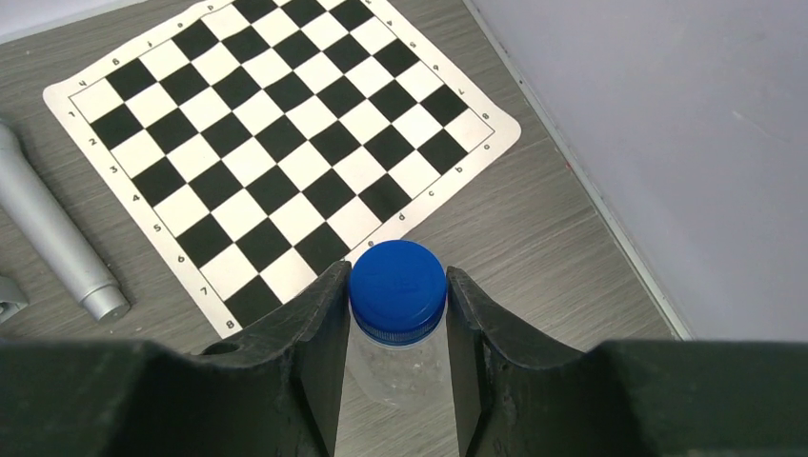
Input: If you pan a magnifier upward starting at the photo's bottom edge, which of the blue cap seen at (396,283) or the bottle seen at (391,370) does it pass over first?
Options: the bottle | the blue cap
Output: the bottle
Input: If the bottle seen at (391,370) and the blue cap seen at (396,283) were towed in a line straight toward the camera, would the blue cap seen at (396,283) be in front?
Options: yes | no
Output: yes
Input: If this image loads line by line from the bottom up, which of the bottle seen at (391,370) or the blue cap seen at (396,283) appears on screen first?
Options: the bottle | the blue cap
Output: the bottle
